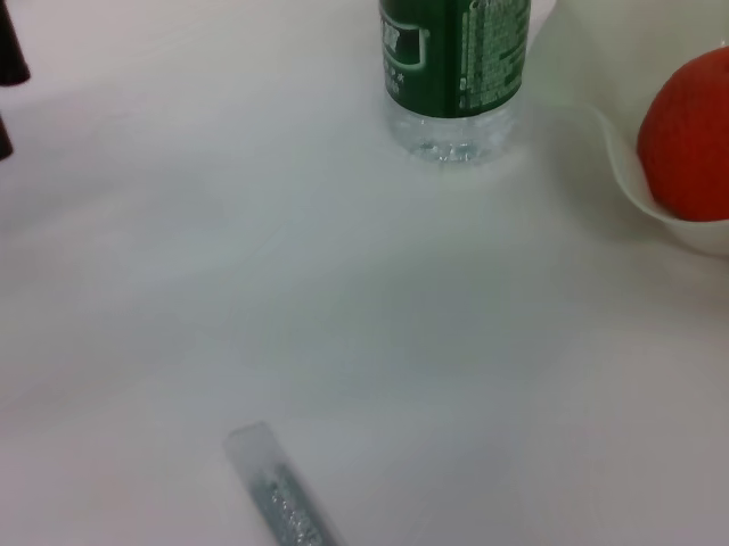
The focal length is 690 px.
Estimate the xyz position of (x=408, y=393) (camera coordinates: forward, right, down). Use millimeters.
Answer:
(230, 12, 40)

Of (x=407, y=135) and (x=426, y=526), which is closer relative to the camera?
(x=426, y=526)

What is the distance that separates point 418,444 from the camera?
21.8 centimetres

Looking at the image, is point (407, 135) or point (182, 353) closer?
point (182, 353)

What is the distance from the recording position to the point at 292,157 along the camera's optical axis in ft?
1.035

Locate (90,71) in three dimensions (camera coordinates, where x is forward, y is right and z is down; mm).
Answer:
(377, -152, -110)

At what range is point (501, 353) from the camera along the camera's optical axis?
9.36 inches

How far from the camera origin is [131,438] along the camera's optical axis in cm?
22.8

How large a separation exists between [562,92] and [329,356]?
0.462 ft

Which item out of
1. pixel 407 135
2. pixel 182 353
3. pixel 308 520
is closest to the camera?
pixel 308 520

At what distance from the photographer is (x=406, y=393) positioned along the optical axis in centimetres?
23.0

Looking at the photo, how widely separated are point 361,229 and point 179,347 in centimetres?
8.6

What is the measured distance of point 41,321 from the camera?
264 mm

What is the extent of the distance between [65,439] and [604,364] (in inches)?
7.09

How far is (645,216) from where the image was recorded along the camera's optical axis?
0.901ft

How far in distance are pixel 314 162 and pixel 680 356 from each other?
0.560ft

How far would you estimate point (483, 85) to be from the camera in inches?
10.53
